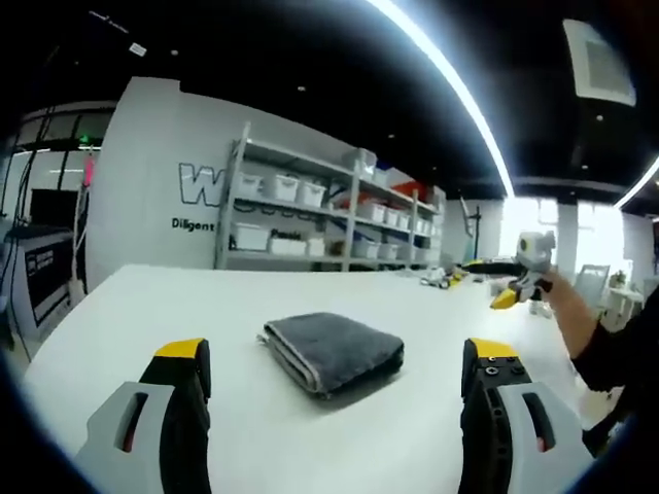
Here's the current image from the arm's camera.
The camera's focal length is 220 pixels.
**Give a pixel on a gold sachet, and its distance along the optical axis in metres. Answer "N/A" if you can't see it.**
N/A

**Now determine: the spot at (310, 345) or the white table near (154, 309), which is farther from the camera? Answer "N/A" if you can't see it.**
the white table near (154, 309)

